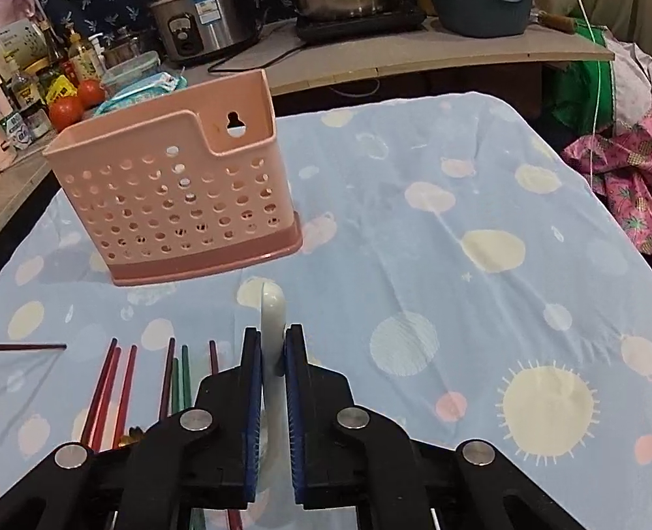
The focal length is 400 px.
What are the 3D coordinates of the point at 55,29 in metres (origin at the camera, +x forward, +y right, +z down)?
(0.940, -0.868, -0.776)

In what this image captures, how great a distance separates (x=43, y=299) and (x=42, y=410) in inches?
5.61

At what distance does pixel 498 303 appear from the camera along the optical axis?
0.268 metres

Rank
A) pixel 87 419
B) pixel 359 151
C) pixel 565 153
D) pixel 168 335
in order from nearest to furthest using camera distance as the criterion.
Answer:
1. pixel 87 419
2. pixel 168 335
3. pixel 359 151
4. pixel 565 153

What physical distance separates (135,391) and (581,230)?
0.383 meters

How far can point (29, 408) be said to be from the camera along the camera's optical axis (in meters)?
0.254

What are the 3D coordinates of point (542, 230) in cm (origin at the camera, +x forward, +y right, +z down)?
(31.0, 18.6, -2.6)

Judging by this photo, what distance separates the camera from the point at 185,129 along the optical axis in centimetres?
25.6

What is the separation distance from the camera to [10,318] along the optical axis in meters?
0.335

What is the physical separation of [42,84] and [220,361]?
1.050m

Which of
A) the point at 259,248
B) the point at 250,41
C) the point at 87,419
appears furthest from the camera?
the point at 250,41

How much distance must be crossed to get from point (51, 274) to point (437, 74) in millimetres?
688

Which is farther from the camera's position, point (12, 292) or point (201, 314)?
point (12, 292)

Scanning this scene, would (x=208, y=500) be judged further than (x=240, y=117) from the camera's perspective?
No

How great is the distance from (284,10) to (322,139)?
83.6 cm

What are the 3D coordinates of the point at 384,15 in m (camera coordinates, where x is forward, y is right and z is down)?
(0.717, 0.137, -0.508)

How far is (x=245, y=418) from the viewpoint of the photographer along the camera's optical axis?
78 millimetres

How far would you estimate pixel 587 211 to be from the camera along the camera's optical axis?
0.318 meters

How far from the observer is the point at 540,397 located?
0.214 metres

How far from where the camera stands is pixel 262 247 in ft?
1.114

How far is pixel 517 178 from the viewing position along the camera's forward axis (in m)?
0.367

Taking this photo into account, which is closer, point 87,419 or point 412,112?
point 87,419

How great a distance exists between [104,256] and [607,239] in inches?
17.72
